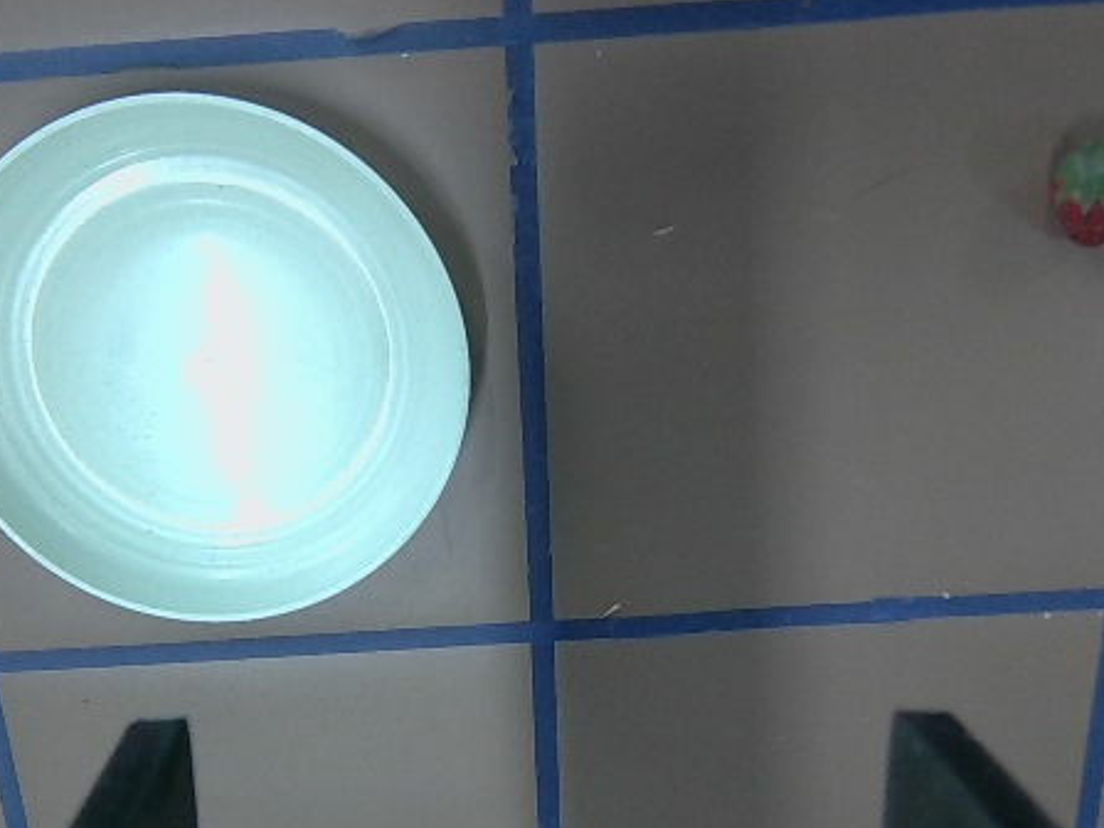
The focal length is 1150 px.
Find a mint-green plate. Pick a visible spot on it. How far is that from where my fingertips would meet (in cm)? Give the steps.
Where the fingertips would meet: at (539, 737), depth ~ 15.9 cm
Mint-green plate: at (198, 351), depth ~ 43.3 cm
Ahead = object depth - fingertip depth = 43.3 - 15.9 = 27.4 cm
Right of the fingertips ~ -10.8 cm
Down from the fingertips ~ -7.9 cm
Distance = sqrt(ahead**2 + right**2 + down**2) = sqrt(27.4**2 + (-10.8)**2 + (-7.9)**2) = 30.5 cm
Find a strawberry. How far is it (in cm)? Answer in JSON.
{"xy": [1102, 190], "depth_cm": 39.0}
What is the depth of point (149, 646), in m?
0.48
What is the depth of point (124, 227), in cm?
41.6
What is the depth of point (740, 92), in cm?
40.6
